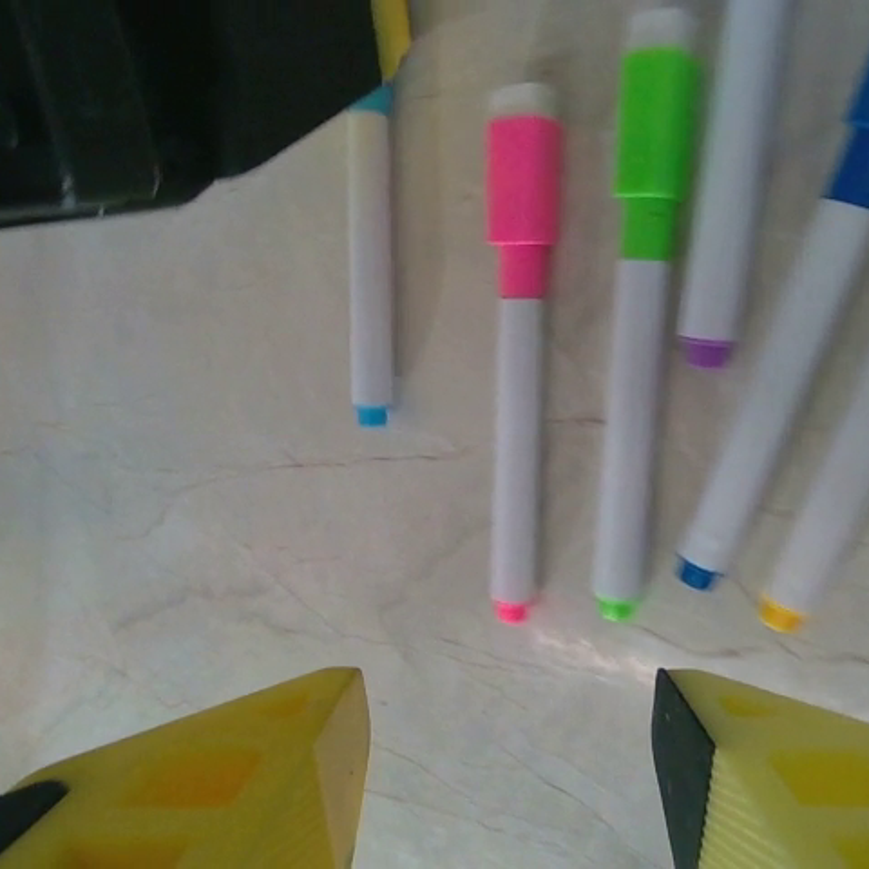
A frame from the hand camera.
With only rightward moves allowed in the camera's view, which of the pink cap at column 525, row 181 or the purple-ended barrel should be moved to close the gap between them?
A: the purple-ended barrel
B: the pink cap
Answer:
B
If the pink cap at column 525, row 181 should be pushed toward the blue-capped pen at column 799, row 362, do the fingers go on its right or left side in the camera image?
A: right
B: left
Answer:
B
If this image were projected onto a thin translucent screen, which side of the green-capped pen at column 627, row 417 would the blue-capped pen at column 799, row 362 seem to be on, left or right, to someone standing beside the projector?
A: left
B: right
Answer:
B
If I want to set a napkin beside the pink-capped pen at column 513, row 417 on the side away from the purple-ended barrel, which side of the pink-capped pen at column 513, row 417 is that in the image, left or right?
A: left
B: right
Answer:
A
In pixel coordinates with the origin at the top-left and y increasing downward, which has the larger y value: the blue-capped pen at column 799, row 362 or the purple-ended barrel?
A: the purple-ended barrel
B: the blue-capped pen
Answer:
B
